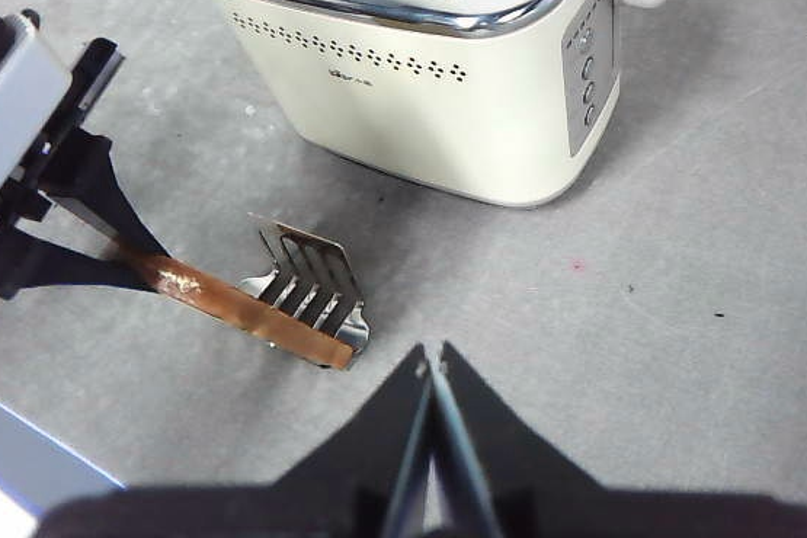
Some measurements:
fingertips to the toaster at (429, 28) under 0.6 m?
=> yes
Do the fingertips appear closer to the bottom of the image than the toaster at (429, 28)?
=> yes
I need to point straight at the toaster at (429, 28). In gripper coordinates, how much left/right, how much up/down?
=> left: 0.002 m, up: 0.049 m
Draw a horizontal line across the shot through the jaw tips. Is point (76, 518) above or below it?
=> below
